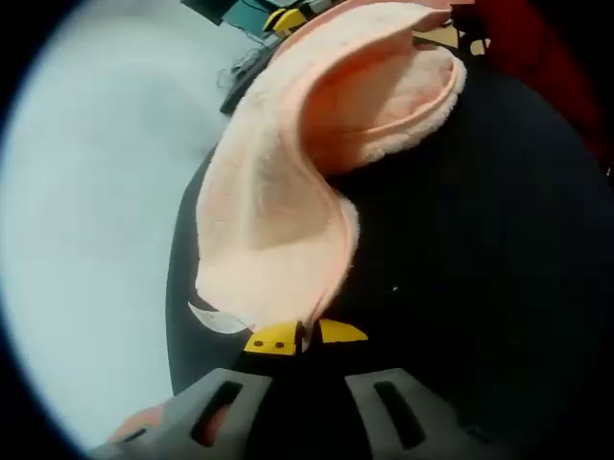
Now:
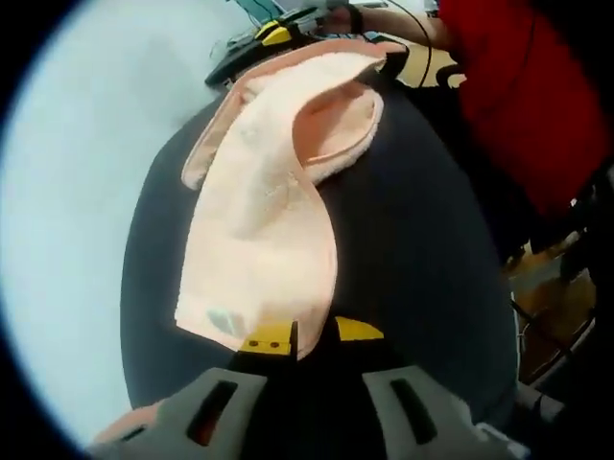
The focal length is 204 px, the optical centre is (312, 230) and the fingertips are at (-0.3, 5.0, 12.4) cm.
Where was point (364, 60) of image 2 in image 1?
[421, 10]
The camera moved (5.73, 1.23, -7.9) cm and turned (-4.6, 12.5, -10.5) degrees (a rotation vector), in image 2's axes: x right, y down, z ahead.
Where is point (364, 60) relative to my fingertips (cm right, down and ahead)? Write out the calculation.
Same point in image 1: (421, 10)
Lens distortion: too large to triangulate
Estimated depth ≈ 15.3 cm
Right of the camera ≈ 5.4 cm
Down from the camera ≈ -17.9 cm
From the fingertips = (right, down, depth) - fingertips = (5.4, -17.9, 15.3) - (-0.3, 5.0, 12.4) = (5.7, -22.9, 2.9) cm
Between the fingers? no
